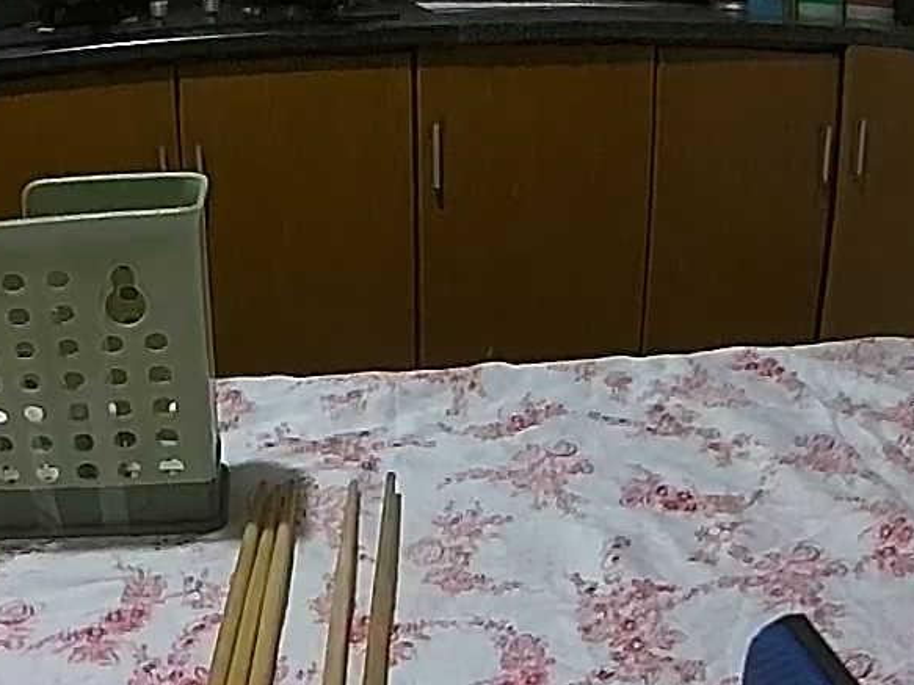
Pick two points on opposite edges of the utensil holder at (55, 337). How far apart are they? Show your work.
Actual span ≈ 15.7 cm
Edge pixels: (38, 181), (61, 534)
Span in the image = sqrt((61 - 38)^2 + (534 - 181)^2) = 354 px
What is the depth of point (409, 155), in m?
1.545
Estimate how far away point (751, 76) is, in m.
1.539
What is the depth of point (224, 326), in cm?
163.1
